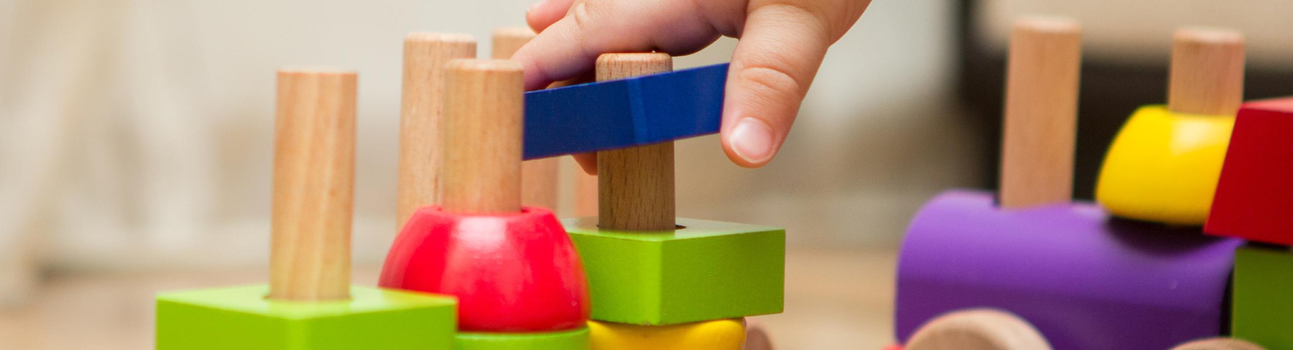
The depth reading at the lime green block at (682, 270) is 33.2 cm.
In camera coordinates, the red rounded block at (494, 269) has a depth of 30.3 cm.
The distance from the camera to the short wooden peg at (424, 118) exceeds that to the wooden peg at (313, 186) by 8.0 cm.
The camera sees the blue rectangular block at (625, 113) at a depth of 32.7 cm.
